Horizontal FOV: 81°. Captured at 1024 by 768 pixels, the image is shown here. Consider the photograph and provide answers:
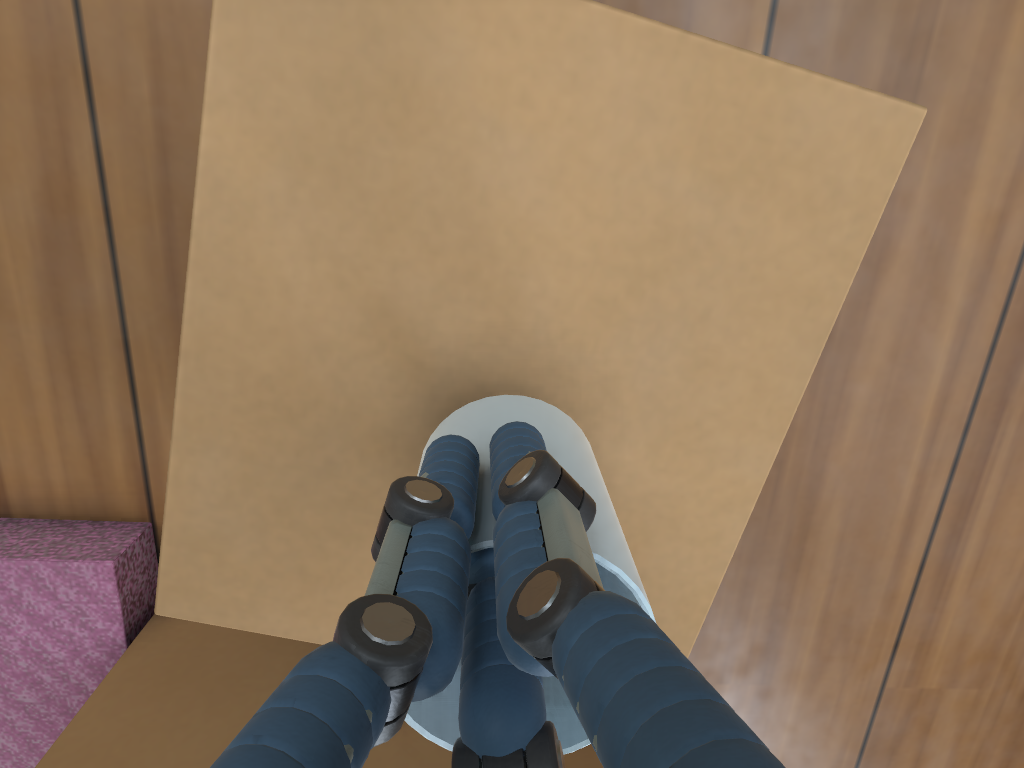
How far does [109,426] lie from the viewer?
0.503m

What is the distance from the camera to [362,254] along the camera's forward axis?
0.251 meters

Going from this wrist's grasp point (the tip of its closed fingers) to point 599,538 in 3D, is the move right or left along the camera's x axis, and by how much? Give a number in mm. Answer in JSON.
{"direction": "right", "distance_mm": 29}

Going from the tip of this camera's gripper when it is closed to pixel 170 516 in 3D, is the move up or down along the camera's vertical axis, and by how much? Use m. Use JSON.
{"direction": "down", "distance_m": 0.036}

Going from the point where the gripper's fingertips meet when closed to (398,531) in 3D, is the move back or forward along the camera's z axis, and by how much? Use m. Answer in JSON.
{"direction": "back", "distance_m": 0.042}

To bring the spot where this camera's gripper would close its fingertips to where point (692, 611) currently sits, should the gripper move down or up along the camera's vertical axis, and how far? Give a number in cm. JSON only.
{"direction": "down", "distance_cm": 9.2}

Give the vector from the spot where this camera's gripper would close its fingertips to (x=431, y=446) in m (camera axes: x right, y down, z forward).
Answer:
(-0.016, -0.011, 0.002)

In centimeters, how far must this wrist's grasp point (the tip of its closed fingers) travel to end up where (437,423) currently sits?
11.6

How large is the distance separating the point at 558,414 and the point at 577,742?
4.22 inches

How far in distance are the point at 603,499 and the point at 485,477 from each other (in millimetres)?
38

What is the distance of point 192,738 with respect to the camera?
0.411m

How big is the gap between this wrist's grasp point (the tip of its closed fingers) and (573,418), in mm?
120

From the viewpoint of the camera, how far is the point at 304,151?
23.8 cm

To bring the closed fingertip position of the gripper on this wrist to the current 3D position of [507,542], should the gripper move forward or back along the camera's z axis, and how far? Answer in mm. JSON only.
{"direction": "back", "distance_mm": 51}

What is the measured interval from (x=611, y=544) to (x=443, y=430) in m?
0.089

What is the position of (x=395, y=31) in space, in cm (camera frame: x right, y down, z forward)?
(-4.4, -13.3, 22.6)

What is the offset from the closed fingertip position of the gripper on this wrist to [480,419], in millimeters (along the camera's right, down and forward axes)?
(-5, -15, 48)

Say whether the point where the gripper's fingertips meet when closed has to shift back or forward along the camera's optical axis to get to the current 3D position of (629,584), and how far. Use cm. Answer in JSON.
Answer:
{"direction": "back", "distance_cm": 1.9}

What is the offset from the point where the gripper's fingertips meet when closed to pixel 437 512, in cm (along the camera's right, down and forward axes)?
(-0.9, -0.1, -3.7)

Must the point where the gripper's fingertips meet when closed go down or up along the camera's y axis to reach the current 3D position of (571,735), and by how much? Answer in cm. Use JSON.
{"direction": "down", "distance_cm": 6.9}
